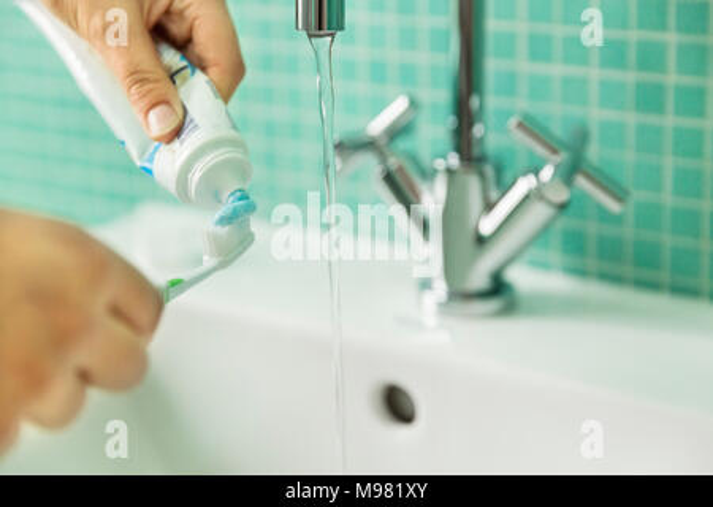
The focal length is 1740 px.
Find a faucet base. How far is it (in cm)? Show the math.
Pixel: (466, 301)
Edge pixels: (422, 301), (514, 301)
Span in the image = 514 - 422 = 92 px
True span ≈ 5.2 cm
Depth = focal length * true span / span in the image = 1740 * 5.2 / 92 = 98.3 cm
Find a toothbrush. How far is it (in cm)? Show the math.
Pixel: (217, 244)
Edge pixels: (167, 303), (252, 202)
Span in the image = sqrt((252 - 167)^2 + (303 - 202)^2) = 132 px
True span ≈ 5.8 cm
Depth = focal length * true span / span in the image = 1740 * 5.8 / 132 = 76.5 cm
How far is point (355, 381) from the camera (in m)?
0.962
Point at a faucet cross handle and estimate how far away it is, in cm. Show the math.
Pixel: (561, 156)
Edge pixels: (514, 116), (625, 203)
Span in the image = sqrt((625 - 514)^2 + (203 - 116)^2) = 141 px
True span ≈ 7.5 cm
Depth = focal length * true span / span in the image = 1740 * 7.5 / 141 = 92.6 cm
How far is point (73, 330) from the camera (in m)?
0.596
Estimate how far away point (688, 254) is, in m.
0.963
